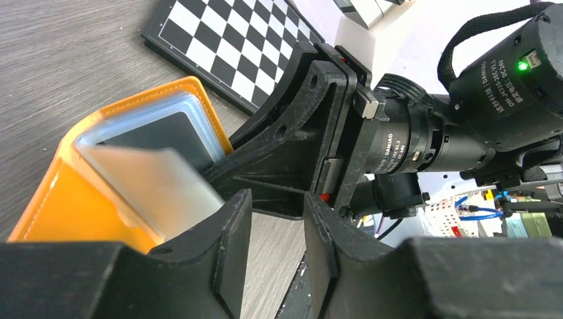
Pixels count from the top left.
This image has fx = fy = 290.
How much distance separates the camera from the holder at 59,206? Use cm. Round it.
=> 14
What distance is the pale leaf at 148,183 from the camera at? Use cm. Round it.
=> 17
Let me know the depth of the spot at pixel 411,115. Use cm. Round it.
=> 18
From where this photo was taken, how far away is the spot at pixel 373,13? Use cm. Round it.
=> 14
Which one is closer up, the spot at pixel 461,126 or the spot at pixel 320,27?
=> spot at pixel 461,126
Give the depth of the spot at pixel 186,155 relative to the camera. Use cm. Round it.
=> 17
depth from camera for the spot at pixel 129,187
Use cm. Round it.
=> 17
